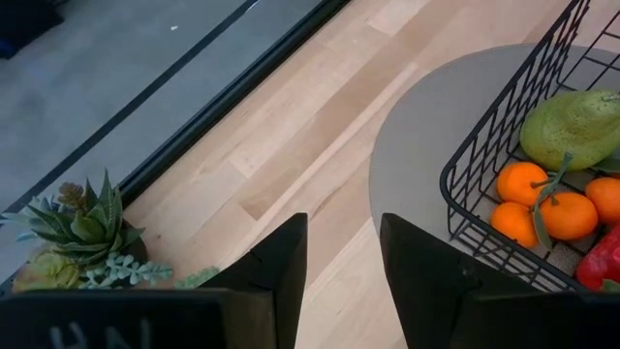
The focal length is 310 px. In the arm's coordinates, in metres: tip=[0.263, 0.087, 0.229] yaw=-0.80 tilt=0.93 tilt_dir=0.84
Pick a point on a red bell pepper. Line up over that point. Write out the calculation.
Red bell pepper: at (599, 265)
Where the gripper would land: (346, 328)
Offset right in the image ≈ 0.207 m
Offset up in the image ≈ 0.035 m
Image right, in the arm's axes = (cos(yaw), sin(yaw)) = (cos(-0.80), sin(-0.80)) = (0.697, -0.717)
Image up, in the arm's axes = (-sin(yaw), cos(yaw)) = (0.717, 0.697)
Move = offset right * image right + offset up * image up = 0.207 * (0.697, -0.717) + 0.035 * (0.717, 0.697) = (0.169, -0.124) m
New position = tip + move = (0.263, 0.087) + (0.169, -0.124) = (0.432, -0.037) m
Length of the move = sqrt(0.169^2 + (-0.124)^2) = 0.210 m
Already lined up (within 0.02 m)? 0.210 >= 0.02, so no
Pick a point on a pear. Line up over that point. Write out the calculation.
Pear: at (572, 125)
Where the gripper would land: (346, 328)
Offset right in the image ≈ 0.208 m
Offset up in the image ≈ 0.145 m
Image right, in the arm's axes = (cos(yaw), sin(yaw)) = (cos(-0.80), sin(-0.80)) = (0.697, -0.717)
Image up, in the arm's axes = (-sin(yaw), cos(yaw)) = (0.717, 0.697)
Move = offset right * image right + offset up * image up = 0.208 * (0.697, -0.717) + 0.145 * (0.717, 0.697) = (0.249, -0.048) m
New position = tip + move = (0.263, 0.087) + (0.249, -0.048) = (0.512, 0.039) m
Length of the move = sqrt(0.249^2 + (-0.048)^2) = 0.254 m
Already lined up (within 0.02 m)? 0.254 >= 0.02, so no
